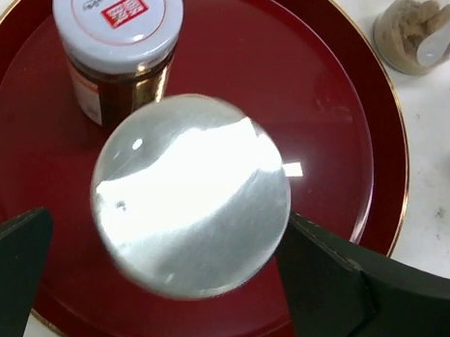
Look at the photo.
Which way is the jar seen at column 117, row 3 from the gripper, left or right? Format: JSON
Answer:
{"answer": "left"}
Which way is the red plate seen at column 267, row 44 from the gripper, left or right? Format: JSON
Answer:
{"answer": "right"}
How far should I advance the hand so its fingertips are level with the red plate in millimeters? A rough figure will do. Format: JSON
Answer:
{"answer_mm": 185}
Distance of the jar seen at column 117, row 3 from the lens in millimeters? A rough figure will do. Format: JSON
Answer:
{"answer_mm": 177}
